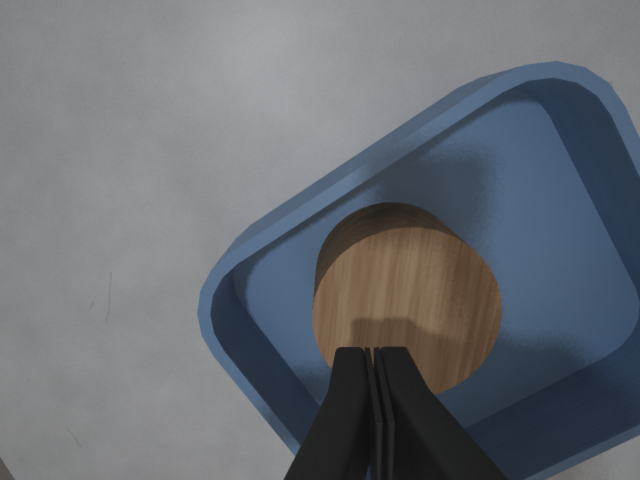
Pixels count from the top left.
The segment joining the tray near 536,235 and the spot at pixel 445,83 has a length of 75 millimeters.
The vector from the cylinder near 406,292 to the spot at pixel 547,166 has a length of 85 millimeters.
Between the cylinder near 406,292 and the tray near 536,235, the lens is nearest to the cylinder.
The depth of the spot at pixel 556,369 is 197 millimeters.
